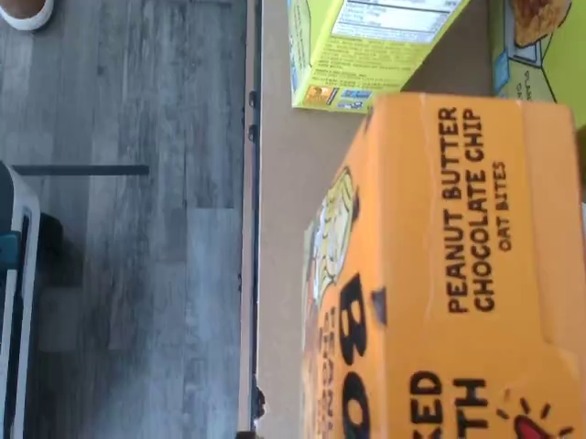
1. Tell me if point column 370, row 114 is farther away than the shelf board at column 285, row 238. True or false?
False.
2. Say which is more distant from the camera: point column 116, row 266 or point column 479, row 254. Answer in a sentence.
Point column 116, row 266 is deeper.
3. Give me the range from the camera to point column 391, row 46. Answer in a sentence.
I'd say 22.5 cm.
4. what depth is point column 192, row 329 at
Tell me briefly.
95.6 cm from the camera.
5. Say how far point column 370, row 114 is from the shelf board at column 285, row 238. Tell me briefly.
About 14.5 cm.
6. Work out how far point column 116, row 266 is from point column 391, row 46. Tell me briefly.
About 83.6 cm.
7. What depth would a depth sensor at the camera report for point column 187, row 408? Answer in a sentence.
It's about 92.4 cm away.
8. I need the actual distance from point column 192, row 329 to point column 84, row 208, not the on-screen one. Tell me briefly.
Around 29.0 cm, point to point.
